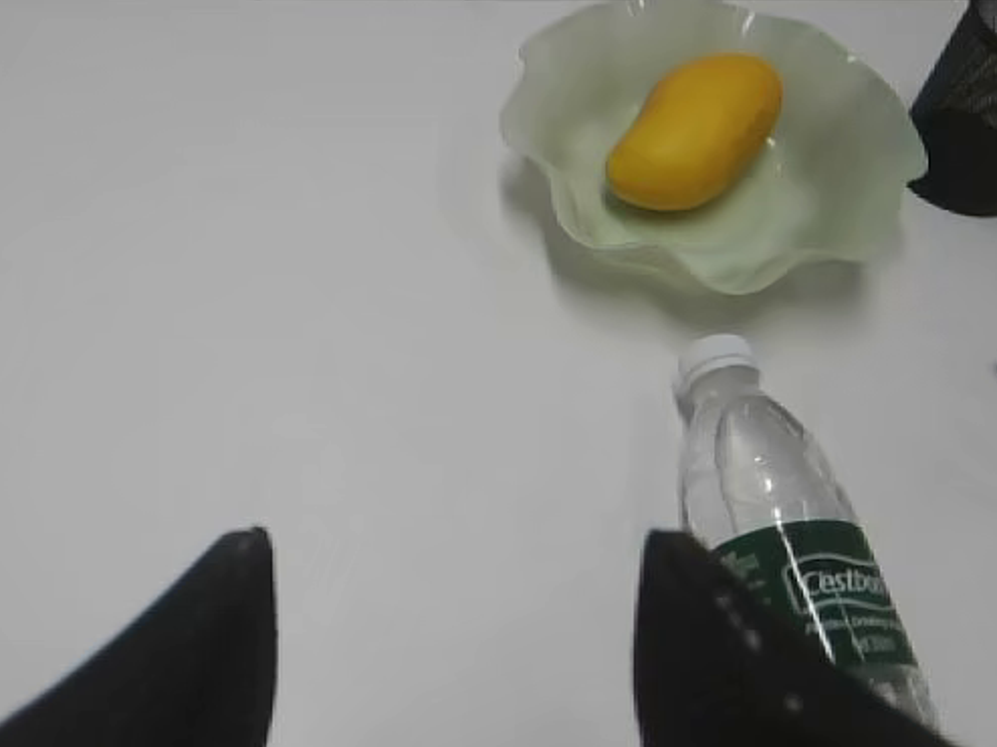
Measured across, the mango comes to 63 mm.
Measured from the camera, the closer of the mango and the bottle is the bottle.
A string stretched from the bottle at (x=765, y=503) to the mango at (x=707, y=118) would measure 223 mm.
